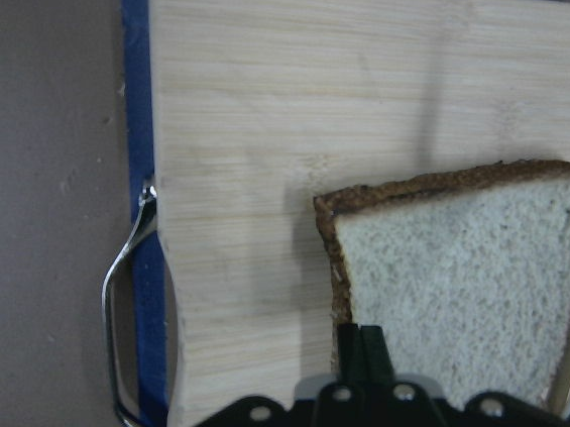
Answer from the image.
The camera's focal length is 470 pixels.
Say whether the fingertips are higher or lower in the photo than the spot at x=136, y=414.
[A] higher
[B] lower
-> A
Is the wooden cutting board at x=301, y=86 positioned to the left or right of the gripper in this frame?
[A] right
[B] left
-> B
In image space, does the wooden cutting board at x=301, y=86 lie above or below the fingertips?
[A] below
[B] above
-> B
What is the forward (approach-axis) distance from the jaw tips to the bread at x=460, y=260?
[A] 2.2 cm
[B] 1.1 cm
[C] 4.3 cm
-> B
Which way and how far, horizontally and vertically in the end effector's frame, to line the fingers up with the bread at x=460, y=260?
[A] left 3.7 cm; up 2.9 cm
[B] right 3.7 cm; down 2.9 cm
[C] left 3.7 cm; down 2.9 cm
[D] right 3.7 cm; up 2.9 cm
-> D
